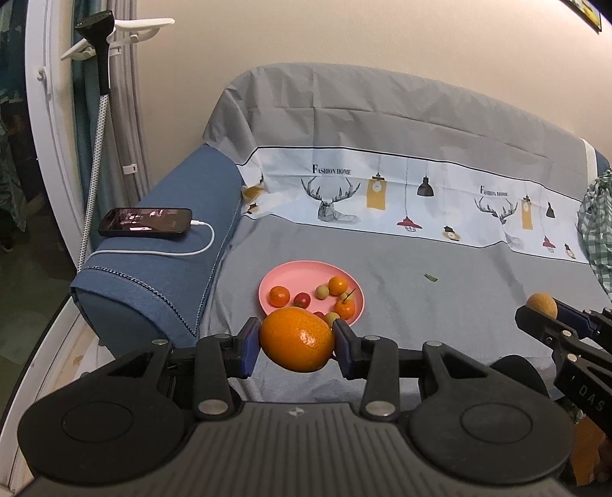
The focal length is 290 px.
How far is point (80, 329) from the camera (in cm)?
89.4
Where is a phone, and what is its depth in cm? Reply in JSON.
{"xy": [122, 221], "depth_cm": 41.3}
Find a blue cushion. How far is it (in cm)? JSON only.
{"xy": [132, 299], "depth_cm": 31.7}
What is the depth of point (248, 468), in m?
0.04
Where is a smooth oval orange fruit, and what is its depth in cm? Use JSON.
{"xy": [296, 338], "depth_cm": 12.6}
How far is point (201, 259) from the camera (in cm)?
47.2
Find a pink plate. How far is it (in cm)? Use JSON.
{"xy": [298, 276], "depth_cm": 58.8}
